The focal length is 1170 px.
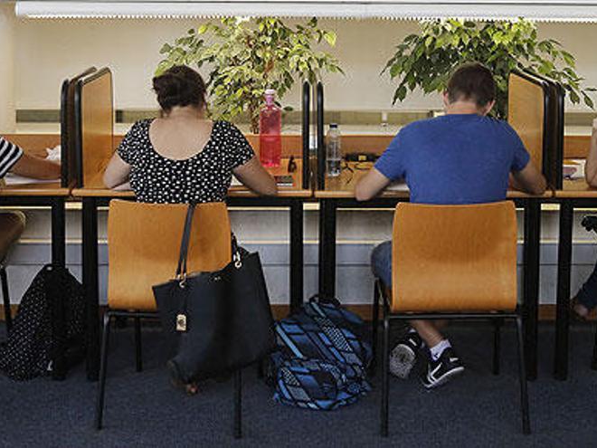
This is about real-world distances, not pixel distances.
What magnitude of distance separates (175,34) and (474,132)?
442 centimetres

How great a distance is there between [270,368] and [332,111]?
389cm

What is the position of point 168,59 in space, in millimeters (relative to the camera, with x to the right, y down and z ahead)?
(-569, -722, 5150)

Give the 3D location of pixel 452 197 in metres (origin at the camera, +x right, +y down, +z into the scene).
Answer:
(0.43, -0.07, 3.31)

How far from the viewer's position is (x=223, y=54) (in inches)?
197

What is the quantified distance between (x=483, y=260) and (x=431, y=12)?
1.25m

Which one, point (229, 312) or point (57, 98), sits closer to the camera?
point (229, 312)

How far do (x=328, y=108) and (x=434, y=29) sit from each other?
2460 mm

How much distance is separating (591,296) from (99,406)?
1655mm

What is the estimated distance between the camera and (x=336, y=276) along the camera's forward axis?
4.29 m

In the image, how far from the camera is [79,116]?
360 centimetres

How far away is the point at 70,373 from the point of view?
12.2 feet

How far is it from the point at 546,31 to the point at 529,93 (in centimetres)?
370

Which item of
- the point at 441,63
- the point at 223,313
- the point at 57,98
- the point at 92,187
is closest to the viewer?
the point at 223,313

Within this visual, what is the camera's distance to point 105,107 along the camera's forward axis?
416 centimetres

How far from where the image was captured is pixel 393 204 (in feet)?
11.9

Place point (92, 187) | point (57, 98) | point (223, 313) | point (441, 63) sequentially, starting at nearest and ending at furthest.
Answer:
point (223, 313)
point (92, 187)
point (441, 63)
point (57, 98)

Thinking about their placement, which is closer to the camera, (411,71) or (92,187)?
(92,187)

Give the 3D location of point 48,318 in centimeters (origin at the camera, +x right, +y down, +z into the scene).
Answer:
(-78, 29, 368)

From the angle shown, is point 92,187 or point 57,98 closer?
point 92,187

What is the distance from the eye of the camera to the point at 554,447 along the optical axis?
316 cm

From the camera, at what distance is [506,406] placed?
3.46 m

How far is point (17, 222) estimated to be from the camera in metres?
3.89
